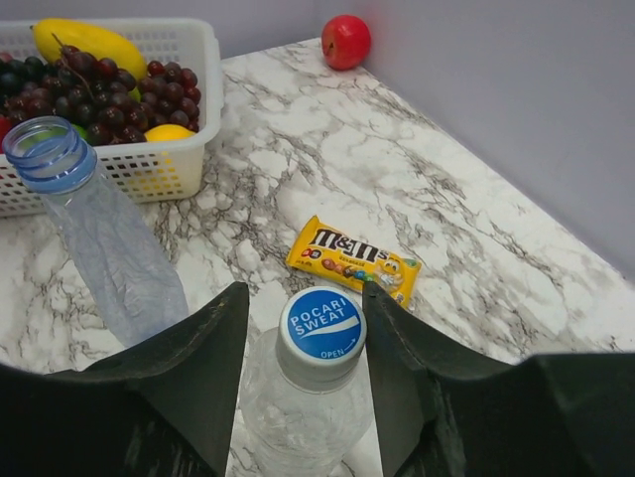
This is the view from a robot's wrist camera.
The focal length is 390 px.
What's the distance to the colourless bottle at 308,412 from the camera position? 14.5 centimeters
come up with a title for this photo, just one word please groceries
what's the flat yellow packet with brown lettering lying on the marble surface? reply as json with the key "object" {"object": "bag of m&m's"}
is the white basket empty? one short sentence no, there's fruit in it.
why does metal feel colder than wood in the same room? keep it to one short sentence metal conducts heat away from your hand faster than wood does.
